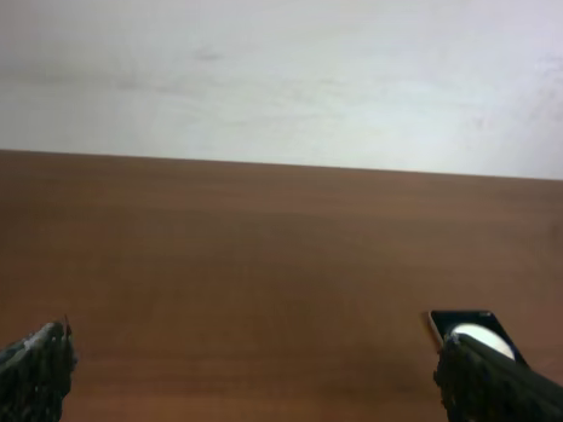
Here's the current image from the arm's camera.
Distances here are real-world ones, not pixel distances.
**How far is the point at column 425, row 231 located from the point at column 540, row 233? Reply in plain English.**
Straight-line distance, the point at column 425, row 231 to the point at column 540, row 233: 17.5 cm.

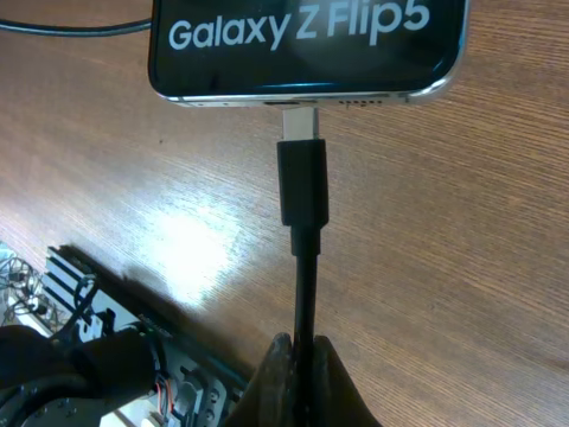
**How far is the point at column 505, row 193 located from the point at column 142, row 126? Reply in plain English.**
Straight-line distance, the point at column 505, row 193 to the point at column 142, row 126: 33.6 cm.

